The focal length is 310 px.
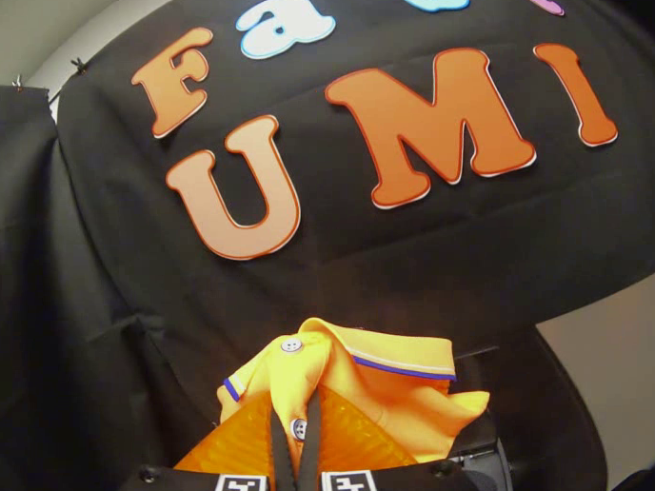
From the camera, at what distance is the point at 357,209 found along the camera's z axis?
0.63 m

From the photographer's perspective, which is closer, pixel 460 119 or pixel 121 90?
pixel 460 119

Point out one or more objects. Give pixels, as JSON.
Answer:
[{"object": "shirt", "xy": [382, 385]}]

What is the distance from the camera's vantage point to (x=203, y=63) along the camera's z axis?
0.61 meters

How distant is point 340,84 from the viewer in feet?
1.84

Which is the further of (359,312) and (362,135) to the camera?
(359,312)

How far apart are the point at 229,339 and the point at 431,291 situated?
546mm

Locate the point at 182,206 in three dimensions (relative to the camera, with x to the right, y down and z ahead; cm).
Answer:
(-36.1, -11.6, 71.9)

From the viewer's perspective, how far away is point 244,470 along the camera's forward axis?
6.9 cm

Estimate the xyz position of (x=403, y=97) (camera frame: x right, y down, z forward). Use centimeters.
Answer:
(15.7, -33.9, 54.6)

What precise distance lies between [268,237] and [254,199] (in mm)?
102

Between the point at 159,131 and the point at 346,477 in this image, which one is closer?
the point at 346,477

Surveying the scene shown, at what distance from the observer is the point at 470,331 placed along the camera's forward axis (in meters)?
0.64

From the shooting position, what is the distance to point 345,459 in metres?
0.08

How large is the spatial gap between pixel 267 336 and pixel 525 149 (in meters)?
0.79

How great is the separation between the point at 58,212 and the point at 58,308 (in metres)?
0.32

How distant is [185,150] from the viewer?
26.52 inches

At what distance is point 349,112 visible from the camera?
0.58 meters
